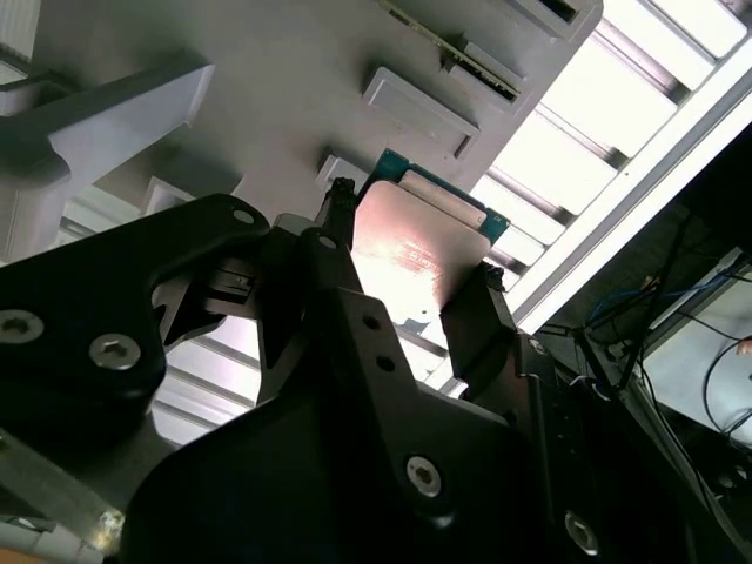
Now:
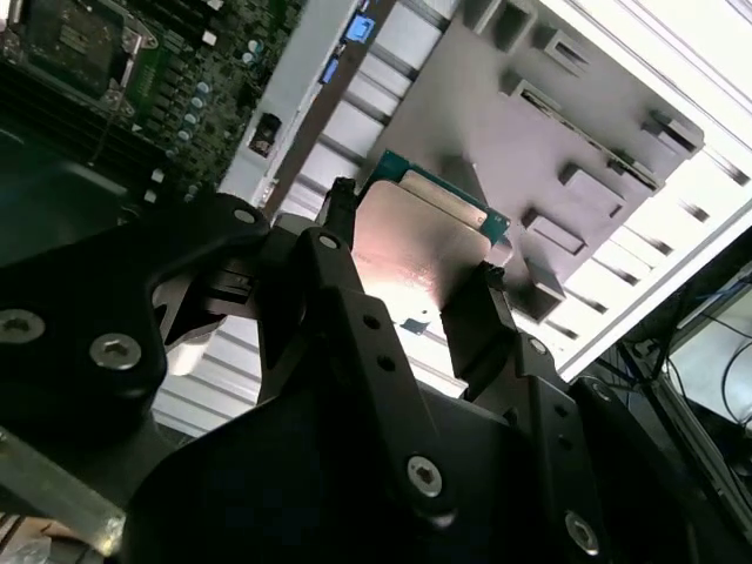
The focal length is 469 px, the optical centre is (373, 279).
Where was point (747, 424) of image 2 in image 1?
[732, 433]
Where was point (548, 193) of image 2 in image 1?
[348, 118]
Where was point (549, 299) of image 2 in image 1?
hidden
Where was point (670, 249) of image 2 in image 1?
[572, 217]
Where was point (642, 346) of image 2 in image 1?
[615, 348]
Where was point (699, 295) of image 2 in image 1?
[674, 291]
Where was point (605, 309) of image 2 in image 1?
hidden
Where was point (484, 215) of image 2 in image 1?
moved
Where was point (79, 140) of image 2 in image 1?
out of view
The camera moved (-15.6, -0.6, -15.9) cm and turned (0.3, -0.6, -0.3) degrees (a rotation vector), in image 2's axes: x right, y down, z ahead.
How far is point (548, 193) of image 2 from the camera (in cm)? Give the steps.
Match in image 1: (348, 118)
Lens distortion: small
With the camera's turn undone = (348, 118) rotated by (-0.3, 0.6, 0.3) degrees = (354, 121)
Shift in x = 354 − 548 = -194 px
Pixels from centre = 354 − 373 = -19 px
Depth = (focal length × move right − pixels from centre × move ahead) / shift = (469 × (-15.6) − (-19) × (-15.9)) / (-194) = (-7316.4 − 302.1) / (-194) = -7618.5 / (-194) = 39.3 cm
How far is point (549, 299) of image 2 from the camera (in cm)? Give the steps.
Match in image 1: hidden, so can't triangulate
Depth by eye ≈ 41.5 cm
